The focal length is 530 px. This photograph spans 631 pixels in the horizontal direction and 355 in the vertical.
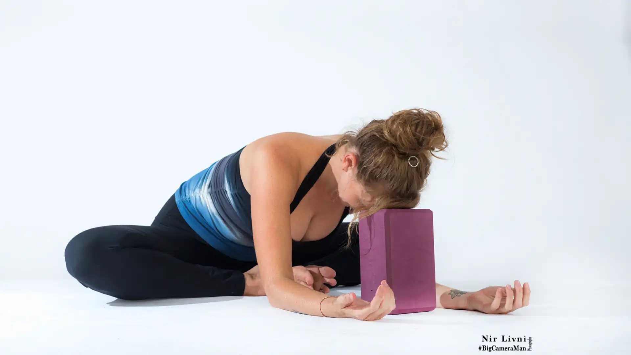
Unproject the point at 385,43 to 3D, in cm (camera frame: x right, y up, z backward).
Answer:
(50, 96, -377)

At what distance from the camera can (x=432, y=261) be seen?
157 centimetres

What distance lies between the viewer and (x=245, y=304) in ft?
5.81

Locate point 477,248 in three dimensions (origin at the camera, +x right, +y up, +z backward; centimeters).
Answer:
(97, -43, -316)

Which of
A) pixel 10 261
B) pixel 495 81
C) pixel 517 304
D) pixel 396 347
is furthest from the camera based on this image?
pixel 495 81

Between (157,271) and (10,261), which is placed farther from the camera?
(10,261)

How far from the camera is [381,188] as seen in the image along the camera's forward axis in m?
1.55

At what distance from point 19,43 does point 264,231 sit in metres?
2.86

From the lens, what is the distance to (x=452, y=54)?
376 cm

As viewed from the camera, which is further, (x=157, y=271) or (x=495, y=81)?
(x=495, y=81)

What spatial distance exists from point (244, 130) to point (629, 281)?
2.32m

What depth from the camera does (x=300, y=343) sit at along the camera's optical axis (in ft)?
3.91

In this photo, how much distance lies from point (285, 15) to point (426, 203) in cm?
163

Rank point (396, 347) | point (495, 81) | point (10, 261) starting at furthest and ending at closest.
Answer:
point (495, 81), point (10, 261), point (396, 347)

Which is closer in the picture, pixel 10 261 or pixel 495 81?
pixel 10 261

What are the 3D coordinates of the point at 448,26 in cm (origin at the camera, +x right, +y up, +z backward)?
(95, 108, -377)

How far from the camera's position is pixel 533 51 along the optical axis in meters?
3.86

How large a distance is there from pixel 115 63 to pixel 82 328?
2515 mm

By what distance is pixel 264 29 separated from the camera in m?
3.68

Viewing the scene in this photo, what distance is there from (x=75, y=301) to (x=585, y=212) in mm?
3091

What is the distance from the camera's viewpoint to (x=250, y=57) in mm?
3648

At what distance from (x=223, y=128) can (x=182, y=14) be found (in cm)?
87

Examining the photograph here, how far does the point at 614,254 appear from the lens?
10.0 ft
